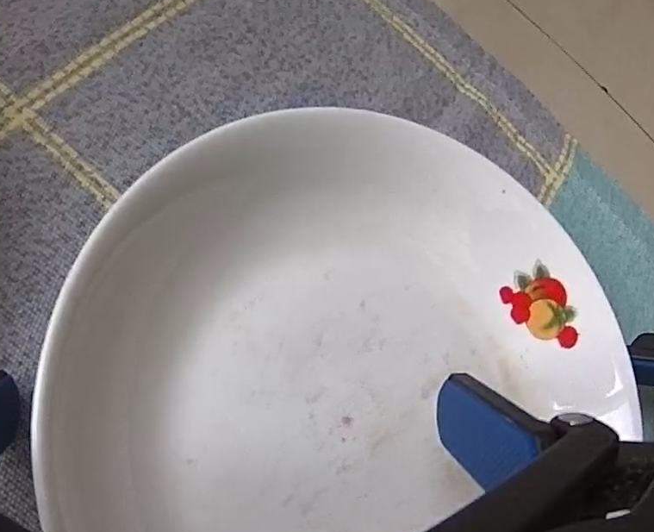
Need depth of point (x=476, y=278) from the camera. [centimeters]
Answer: 20.6 centimeters
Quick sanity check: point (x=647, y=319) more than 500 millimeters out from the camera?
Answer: no
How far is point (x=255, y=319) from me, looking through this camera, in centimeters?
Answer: 17.1 centimeters
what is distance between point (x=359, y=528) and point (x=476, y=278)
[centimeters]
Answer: 8.7 centimeters
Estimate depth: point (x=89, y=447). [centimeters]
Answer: 13.2 centimeters
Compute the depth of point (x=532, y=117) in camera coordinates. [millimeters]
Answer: 268 millimeters
